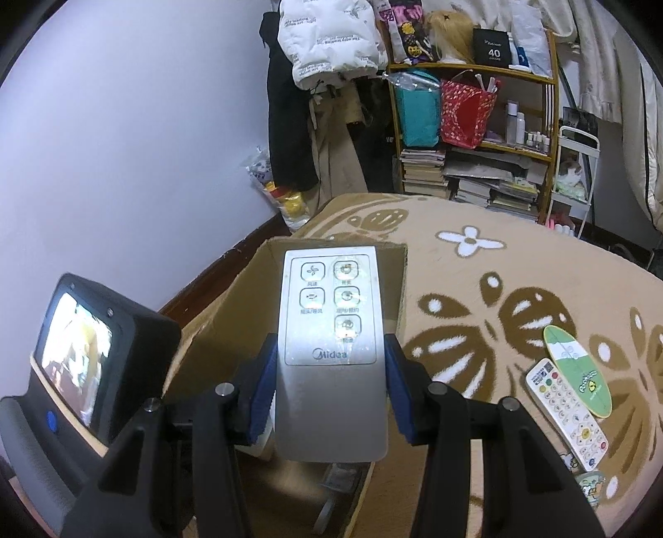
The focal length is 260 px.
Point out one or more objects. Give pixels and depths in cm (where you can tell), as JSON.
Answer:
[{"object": "box", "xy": [398, 281]}, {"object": "silver Midea remote", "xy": [331, 331], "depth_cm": 11.1}, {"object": "white remote", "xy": [568, 414]}]

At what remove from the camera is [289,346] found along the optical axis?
0.360 feet

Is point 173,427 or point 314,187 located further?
point 314,187

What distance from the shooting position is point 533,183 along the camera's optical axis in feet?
2.589

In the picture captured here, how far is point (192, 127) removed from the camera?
31.71 inches

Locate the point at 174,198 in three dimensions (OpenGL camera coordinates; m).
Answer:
(-0.637, 0.311, -0.865)

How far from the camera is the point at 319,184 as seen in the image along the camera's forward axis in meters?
1.087

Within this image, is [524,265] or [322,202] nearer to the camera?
[524,265]

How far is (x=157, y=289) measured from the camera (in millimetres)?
909

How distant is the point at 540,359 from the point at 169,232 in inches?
45.92

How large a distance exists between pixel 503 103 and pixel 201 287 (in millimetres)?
1572

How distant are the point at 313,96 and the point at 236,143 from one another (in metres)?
0.409

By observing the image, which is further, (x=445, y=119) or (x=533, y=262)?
(x=445, y=119)

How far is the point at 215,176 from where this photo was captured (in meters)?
0.978

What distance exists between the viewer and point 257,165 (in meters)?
1.018

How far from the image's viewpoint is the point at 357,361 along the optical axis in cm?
10.3

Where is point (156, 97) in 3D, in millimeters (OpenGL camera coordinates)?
(-673, 682, -626)

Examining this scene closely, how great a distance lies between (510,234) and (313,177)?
0.868 m
